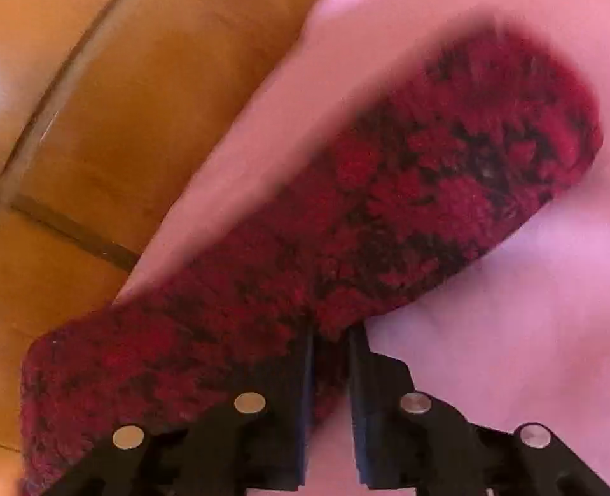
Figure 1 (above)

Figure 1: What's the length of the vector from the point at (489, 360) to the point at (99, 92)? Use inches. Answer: 16.1 inches
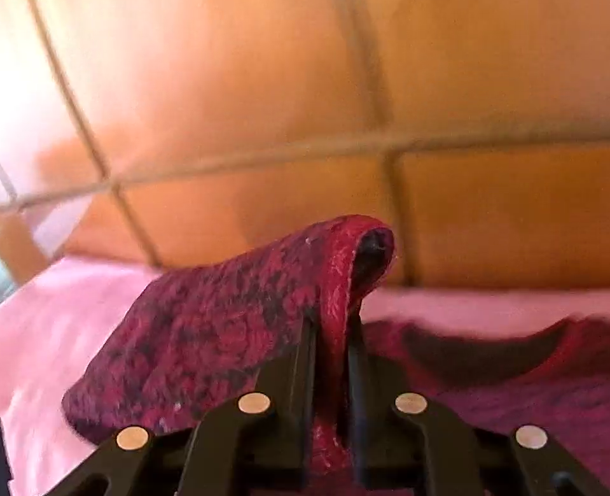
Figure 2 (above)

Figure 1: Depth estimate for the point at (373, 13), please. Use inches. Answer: 10.8 inches
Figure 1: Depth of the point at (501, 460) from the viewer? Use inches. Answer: 2.6 inches
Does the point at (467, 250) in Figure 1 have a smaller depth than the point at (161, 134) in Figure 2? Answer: yes
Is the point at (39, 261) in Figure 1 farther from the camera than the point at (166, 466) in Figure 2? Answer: yes
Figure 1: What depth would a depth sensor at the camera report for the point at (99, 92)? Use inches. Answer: 13.6 inches
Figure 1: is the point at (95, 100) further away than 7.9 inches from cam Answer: yes
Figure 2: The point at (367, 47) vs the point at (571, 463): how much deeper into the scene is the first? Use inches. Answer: 9.7 inches
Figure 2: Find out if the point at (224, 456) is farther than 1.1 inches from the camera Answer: yes
